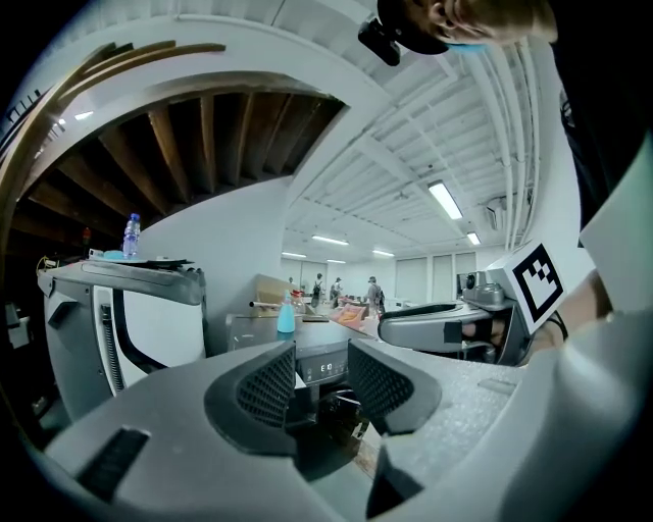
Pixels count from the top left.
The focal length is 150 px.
Operator: the depth at pixel [329, 245], in m? No need to be exact.
Robot: Roughly 4.8 metres
Operator: I'd like the distance from the camera to pixel [443, 332]. (in m) No need to be exact.
Robot: Roughly 0.1 metres
Operator: Report the depth value at pixel [267, 209]. (in m) No need to be exact.
Robot: Roughly 1.9 metres
Operator: Verify: pixel [248, 267] has smaller depth from the camera than pixel [377, 177]. True or false?
Robot: True
Operator: Compute the norm of the vector from pixel [260, 297] to pixel [248, 267]. (in m) No need to be exact.
Robot: Roughly 0.4 metres
